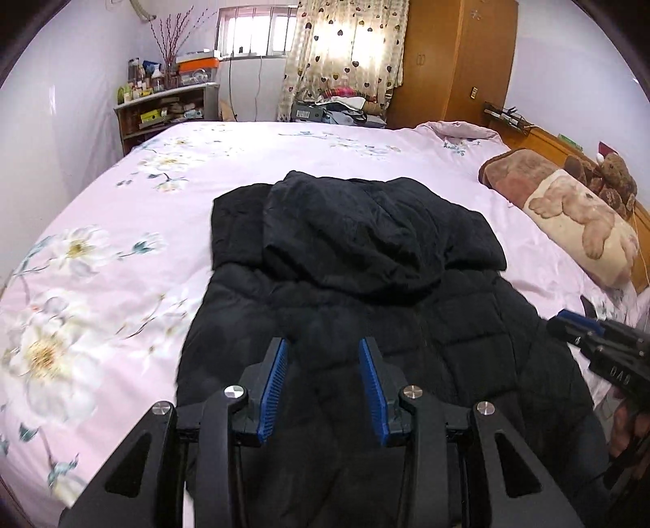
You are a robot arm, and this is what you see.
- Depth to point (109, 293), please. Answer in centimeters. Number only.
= 25
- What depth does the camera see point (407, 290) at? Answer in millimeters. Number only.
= 280
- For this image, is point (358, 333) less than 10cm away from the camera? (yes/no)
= No.
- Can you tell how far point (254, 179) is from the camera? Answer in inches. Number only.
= 21
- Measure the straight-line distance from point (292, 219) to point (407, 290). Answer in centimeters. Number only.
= 17
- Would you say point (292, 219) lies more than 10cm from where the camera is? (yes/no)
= Yes.
